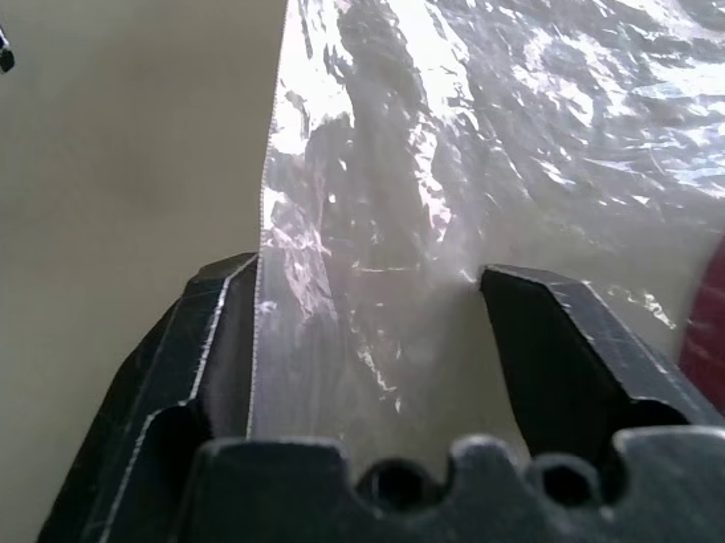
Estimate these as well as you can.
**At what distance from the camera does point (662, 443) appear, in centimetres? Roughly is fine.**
It's about 6 cm away.

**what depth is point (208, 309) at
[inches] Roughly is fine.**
Depth: 3 in.

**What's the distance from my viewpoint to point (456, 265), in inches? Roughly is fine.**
4 in, roughly.

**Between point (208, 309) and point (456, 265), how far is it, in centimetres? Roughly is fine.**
Straight line: 5 cm.

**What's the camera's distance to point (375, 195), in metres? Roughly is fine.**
0.11 m or so.

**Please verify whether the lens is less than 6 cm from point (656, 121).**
Nope.

